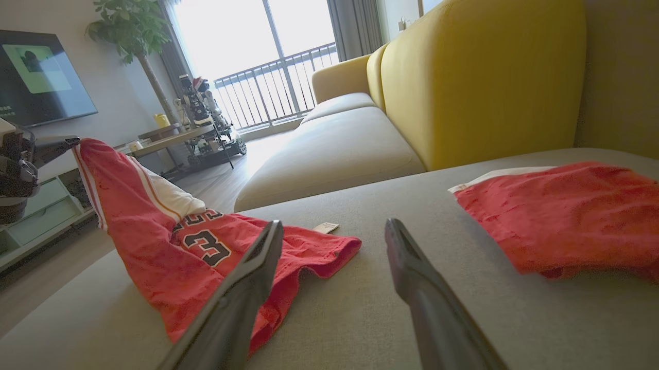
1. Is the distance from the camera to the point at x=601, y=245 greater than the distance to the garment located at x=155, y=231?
No
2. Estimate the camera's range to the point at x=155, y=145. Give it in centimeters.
218.9cm
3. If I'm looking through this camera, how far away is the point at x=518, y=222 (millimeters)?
224mm
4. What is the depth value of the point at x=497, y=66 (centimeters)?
50.1cm
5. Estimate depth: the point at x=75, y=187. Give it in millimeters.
2135mm
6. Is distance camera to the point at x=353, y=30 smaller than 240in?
Yes
